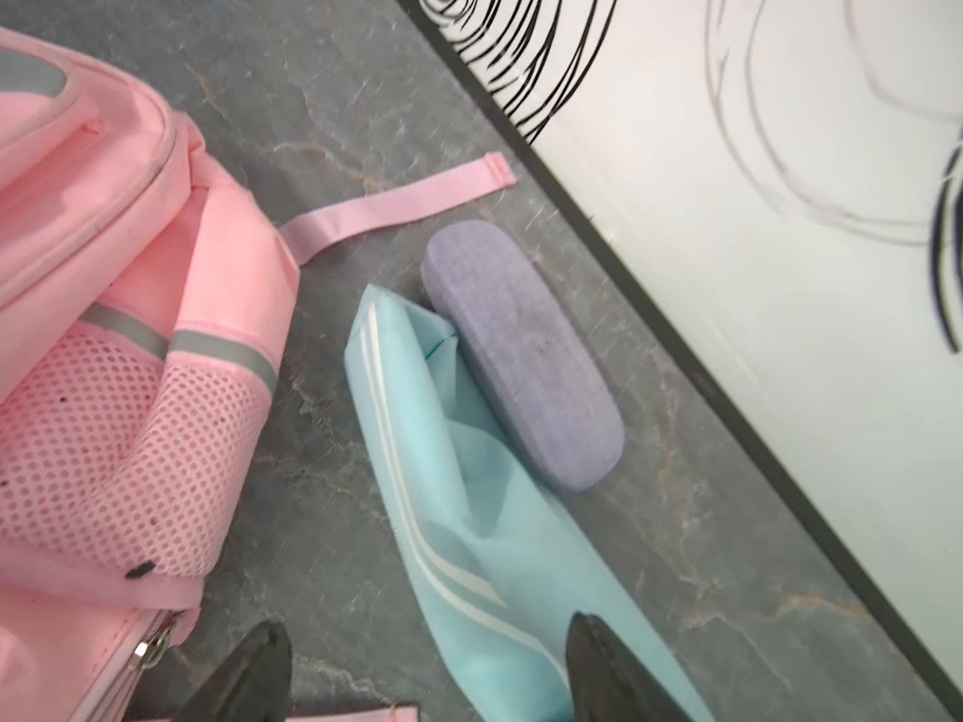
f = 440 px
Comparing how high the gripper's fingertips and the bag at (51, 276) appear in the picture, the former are lower.
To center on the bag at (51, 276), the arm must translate left.
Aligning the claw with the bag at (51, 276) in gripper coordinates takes 0.11 metres to the left and 0.05 metres up.
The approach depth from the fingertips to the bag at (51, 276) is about 0.08 metres.
